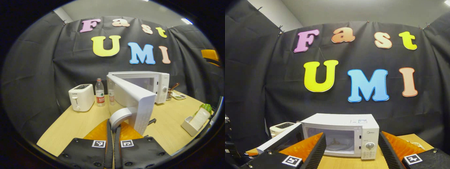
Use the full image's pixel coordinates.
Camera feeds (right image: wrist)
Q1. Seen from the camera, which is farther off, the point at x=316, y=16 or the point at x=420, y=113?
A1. point at x=316, y=16

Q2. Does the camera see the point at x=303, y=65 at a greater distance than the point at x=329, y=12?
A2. no

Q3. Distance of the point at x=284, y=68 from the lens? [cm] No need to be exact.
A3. 98

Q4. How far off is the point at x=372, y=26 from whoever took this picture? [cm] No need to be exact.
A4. 97

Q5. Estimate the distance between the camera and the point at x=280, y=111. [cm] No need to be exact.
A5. 87

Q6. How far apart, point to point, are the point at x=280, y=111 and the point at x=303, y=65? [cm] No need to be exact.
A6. 54

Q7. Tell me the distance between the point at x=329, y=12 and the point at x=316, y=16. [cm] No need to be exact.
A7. 36

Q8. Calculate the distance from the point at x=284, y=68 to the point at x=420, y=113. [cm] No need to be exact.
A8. 139

